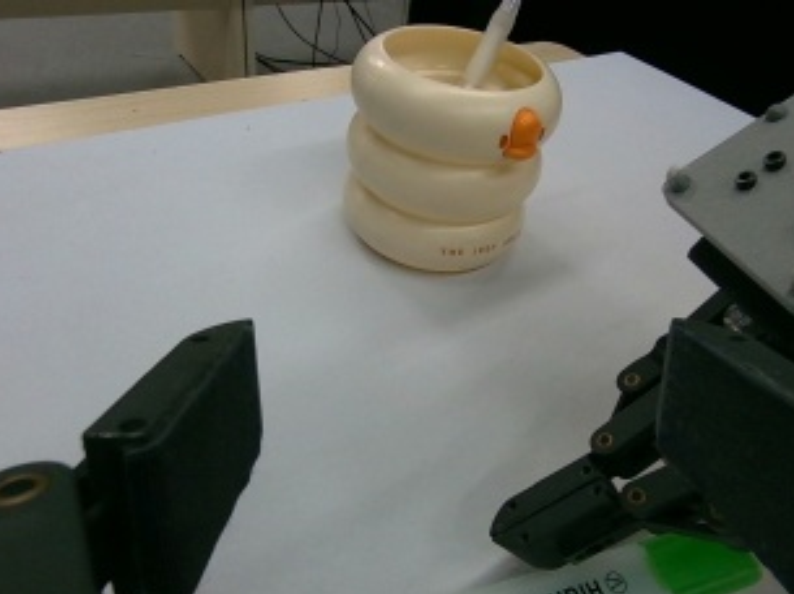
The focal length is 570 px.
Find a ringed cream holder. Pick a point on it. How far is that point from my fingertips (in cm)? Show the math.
Where the fingertips would meet: at (464, 350), depth ≈ 11.4 cm
Ringed cream holder: at (446, 139), depth ≈ 24.5 cm
Forward = object depth - fingertip depth = 24.5 - 11.4 = 13.1 cm
Right of the fingertips ≈ 0.3 cm
Down from the fingertips ≈ -8.3 cm
Distance = √(forward² + right² + down²) = √(13.1² + 0.3² + (-8.3)²) = 15.5 cm
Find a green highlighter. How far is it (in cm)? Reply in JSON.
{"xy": [652, 579], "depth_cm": 18.9}
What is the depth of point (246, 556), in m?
0.19
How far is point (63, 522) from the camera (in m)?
0.06
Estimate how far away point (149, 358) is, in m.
0.24
